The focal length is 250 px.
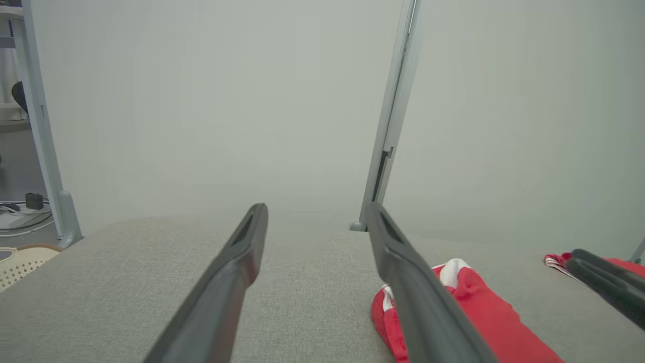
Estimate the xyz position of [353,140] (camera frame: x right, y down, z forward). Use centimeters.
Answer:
(9.6, -15.7, 74.4)

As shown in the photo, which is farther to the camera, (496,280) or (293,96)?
(293,96)

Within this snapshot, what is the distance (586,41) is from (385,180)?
0.673 m

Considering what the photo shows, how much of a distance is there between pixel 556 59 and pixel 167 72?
42.18 inches

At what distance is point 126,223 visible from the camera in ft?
1.490

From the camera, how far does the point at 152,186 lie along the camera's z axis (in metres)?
0.768

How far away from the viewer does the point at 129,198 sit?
0.780 m

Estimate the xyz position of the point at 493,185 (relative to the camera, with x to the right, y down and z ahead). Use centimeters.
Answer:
(55.1, -2.6, 78.5)

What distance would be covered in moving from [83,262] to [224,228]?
199mm

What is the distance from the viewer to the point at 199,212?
79.6 cm

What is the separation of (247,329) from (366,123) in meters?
0.623

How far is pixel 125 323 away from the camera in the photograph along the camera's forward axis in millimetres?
245

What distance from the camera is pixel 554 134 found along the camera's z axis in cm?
72.8

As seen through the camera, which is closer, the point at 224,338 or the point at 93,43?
the point at 224,338

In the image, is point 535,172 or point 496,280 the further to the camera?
point 535,172

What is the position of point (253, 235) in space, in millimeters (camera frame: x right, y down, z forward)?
(-23, 14, 84)

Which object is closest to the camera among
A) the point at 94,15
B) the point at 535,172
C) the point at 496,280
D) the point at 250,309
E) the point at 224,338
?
the point at 224,338

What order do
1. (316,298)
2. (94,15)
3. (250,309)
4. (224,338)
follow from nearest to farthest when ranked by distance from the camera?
(224,338), (250,309), (316,298), (94,15)

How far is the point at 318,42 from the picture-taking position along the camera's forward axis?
0.645 m

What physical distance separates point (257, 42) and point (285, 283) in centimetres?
61.6

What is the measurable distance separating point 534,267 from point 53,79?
4.103ft

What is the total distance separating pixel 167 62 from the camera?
2.117 ft

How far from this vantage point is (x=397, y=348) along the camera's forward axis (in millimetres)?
229
